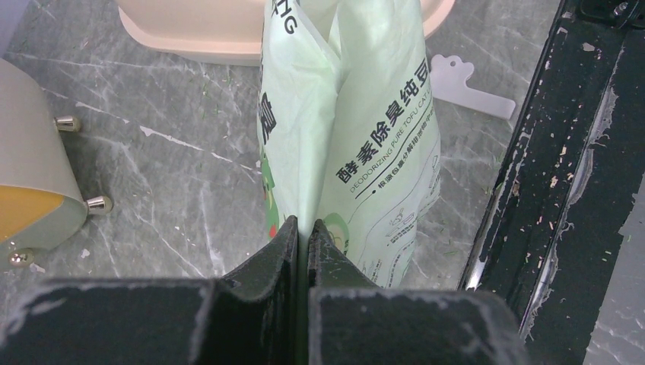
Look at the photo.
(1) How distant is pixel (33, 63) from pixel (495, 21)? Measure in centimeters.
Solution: Best guess: 63.0 cm.
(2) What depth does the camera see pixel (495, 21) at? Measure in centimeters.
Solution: That's 36.3 cm.
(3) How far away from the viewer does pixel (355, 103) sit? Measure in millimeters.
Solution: 152 mm, roughly.
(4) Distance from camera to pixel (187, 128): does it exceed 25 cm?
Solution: yes
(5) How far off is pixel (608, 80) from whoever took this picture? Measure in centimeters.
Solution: That's 33.1 cm.
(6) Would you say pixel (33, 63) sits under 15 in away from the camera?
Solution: no
